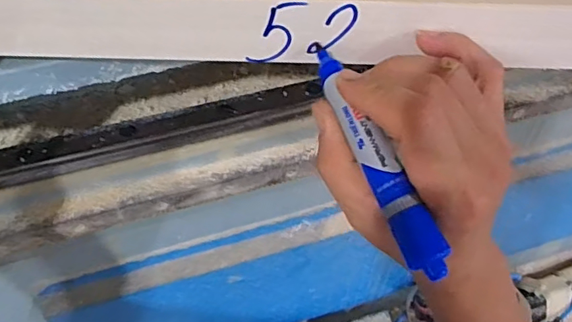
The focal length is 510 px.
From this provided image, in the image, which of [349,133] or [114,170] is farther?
[114,170]

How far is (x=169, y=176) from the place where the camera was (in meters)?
0.443

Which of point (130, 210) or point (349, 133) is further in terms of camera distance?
point (130, 210)

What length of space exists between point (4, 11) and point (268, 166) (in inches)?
9.60

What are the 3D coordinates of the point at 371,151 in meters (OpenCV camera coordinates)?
(0.040, -0.005, 0.240)

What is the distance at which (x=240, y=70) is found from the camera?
1.612ft

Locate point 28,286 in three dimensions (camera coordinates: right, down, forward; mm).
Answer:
(-258, 125, 507)

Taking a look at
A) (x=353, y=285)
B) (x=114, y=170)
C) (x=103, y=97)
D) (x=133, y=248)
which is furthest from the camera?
(x=353, y=285)

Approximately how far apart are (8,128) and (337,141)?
1.085 feet

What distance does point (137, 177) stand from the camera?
17.09 inches

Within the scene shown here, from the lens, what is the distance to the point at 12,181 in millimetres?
397

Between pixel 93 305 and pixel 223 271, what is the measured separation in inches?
5.64

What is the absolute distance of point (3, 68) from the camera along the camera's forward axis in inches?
12.03

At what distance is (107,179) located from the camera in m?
0.426

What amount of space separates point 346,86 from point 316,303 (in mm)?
551

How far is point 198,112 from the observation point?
42.5 centimetres

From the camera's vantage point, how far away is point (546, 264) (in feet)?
3.515

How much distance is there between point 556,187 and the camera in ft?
2.290

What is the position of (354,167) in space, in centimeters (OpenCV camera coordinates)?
(3.4, 0.3, 25.2)

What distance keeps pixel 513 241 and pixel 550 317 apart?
30.0cm

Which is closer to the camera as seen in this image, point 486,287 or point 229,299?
point 486,287

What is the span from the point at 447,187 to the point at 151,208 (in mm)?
288

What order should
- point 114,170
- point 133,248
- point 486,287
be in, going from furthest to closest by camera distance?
point 133,248 → point 114,170 → point 486,287
